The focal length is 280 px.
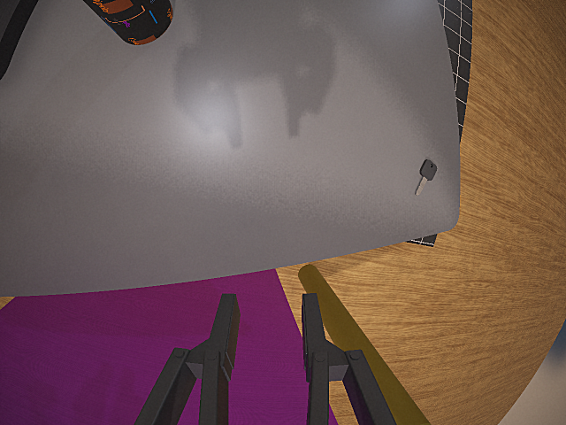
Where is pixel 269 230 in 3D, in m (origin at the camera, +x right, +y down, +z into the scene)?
(-0.012, 0.016, 0.247)

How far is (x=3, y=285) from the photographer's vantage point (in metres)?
0.20

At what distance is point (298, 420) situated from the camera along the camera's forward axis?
1.270 feet

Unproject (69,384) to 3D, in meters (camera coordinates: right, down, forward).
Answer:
(-0.354, 0.285, 0.298)

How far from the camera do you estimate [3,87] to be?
161 mm

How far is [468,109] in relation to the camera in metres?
1.14

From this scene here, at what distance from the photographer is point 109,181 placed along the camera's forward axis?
21.1 centimetres

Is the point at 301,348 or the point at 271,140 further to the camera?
the point at 301,348

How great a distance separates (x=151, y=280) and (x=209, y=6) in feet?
0.84

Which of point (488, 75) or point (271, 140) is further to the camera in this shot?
point (488, 75)

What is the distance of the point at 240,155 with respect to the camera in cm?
22.8

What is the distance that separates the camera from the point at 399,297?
1294 millimetres

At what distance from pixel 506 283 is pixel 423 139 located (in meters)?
2.02

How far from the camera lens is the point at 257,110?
0.729 ft

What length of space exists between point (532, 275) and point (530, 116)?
1.28m

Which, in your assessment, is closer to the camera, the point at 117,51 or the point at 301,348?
the point at 117,51

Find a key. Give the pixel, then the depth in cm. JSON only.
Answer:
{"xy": [426, 174], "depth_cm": 26.1}

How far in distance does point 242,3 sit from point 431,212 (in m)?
0.28
